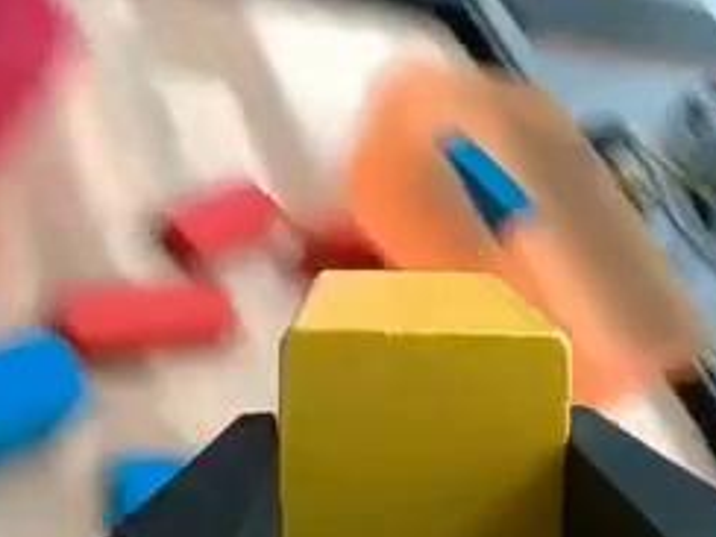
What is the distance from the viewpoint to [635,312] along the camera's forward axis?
51.7 centimetres

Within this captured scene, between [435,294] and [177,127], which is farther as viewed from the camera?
[177,127]

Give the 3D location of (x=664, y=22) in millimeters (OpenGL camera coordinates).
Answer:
(1167, 942, -3728)

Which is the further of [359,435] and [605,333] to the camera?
[605,333]

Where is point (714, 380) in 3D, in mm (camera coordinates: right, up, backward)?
(202, -64, -551)

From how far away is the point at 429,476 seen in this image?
98 millimetres

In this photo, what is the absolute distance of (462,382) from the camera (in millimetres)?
97

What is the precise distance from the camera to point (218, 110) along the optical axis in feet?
1.626

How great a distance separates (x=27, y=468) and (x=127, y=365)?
61mm

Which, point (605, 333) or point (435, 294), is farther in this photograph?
point (605, 333)

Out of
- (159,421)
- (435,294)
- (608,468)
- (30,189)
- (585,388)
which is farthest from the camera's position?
(585,388)

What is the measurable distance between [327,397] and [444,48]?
0.607m

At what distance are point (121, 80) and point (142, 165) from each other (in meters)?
0.058

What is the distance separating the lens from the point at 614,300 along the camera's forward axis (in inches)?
20.81

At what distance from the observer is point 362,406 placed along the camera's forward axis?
0.097 metres

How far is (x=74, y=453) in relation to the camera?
326mm

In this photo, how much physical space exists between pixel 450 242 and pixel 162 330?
0.150 metres

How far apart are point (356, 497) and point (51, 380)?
0.759ft

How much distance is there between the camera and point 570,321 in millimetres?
531

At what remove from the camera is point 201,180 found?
453mm

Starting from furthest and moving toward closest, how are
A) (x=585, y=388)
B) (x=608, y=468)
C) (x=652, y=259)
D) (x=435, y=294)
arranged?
(x=652, y=259) → (x=585, y=388) → (x=435, y=294) → (x=608, y=468)

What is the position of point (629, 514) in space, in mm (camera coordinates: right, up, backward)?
(23, -21, -80)

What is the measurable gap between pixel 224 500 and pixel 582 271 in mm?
487
